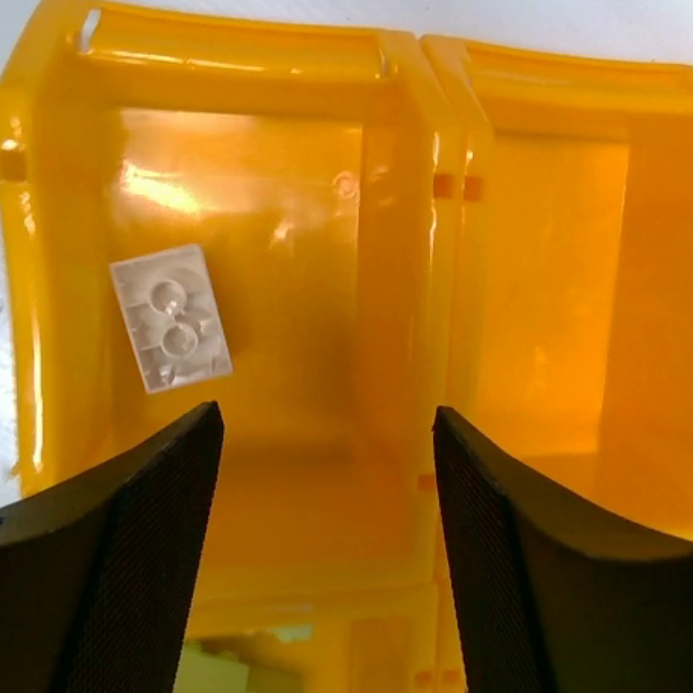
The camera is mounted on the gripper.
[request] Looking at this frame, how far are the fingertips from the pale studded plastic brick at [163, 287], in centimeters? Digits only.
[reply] 9.1
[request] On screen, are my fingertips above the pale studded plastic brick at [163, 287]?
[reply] no
